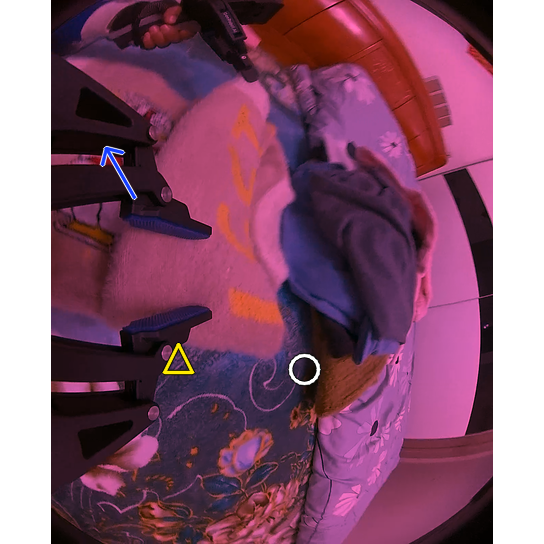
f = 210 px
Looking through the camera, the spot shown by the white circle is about 28.3 cm away.
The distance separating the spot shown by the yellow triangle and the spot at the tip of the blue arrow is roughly 17.4 cm.
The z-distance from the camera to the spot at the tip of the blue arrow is 5.2 cm.
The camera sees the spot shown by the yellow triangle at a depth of 17.1 cm.
